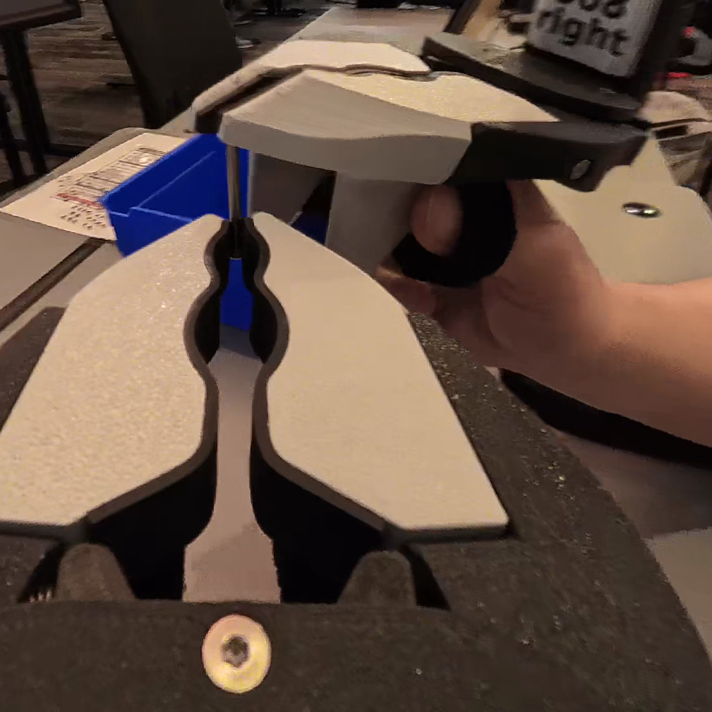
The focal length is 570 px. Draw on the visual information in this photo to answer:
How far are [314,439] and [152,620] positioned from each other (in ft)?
0.097

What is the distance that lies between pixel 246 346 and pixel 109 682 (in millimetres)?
406

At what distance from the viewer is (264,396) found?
8.2cm

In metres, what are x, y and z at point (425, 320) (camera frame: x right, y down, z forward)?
(0.010, -0.007, 0.100)

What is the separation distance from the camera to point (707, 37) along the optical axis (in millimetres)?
1950

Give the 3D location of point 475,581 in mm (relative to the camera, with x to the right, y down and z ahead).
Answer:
(11, 22, 68)

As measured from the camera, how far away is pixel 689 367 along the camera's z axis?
291mm

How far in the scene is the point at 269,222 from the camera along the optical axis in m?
0.116

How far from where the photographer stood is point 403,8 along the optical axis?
1.703 metres

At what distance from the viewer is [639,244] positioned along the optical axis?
607 millimetres

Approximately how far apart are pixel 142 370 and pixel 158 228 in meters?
0.360

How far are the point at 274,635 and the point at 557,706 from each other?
0.077 feet

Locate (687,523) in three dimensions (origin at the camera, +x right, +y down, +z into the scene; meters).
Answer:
(0.173, 0.085, 0.379)

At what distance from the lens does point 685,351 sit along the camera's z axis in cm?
28.7

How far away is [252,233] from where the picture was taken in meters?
0.113

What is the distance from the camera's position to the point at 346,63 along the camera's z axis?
0.461 feet
